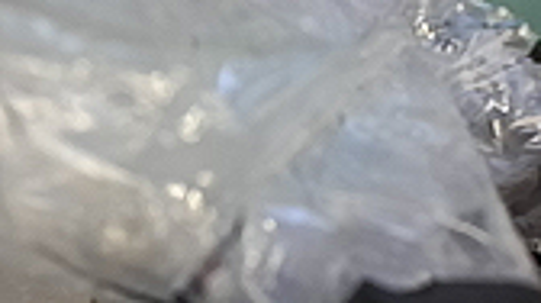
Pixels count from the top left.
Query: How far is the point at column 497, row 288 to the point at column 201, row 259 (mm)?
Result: 73
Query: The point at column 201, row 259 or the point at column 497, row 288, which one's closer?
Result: point at column 497, row 288
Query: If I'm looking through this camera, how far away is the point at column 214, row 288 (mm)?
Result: 82
